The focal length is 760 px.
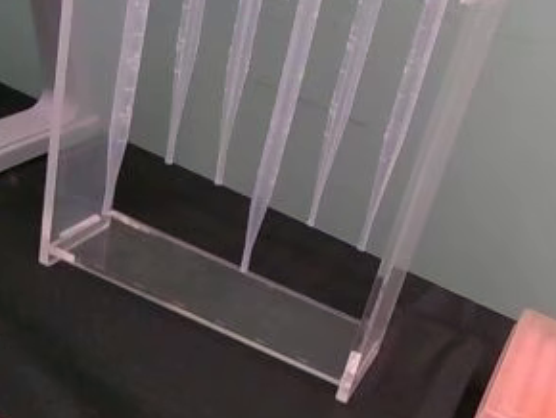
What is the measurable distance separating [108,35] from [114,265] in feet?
0.354

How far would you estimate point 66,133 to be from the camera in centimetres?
33.8

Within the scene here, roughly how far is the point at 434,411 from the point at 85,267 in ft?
0.567

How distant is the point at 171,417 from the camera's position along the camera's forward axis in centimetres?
30.3

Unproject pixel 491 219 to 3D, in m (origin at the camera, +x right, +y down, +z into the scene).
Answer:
(0.207, 0.010, 0.710)

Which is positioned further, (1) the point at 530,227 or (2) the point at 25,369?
(1) the point at 530,227

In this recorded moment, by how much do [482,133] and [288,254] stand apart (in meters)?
0.340

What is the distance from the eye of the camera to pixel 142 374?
1.049 feet

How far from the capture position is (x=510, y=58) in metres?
0.647

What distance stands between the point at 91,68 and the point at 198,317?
0.383 ft

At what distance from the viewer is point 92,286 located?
361 millimetres

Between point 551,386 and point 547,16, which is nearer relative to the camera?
point 551,386

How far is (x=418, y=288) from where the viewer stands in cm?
39.2

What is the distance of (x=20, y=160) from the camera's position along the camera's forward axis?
436 mm

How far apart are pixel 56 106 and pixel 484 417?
209 mm

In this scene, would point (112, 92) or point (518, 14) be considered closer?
point (112, 92)

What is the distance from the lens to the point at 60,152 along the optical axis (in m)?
0.340

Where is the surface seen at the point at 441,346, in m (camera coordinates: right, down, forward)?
(0.080, 0.067, 0.360)

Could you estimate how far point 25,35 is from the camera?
3.019ft

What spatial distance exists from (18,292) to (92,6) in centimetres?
12.9

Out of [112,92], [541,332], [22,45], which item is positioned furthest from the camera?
[22,45]

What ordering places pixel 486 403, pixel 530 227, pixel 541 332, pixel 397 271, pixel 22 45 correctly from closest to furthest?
1. pixel 486 403
2. pixel 541 332
3. pixel 397 271
4. pixel 530 227
5. pixel 22 45

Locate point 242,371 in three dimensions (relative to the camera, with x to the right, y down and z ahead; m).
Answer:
(-0.014, 0.070, 0.330)
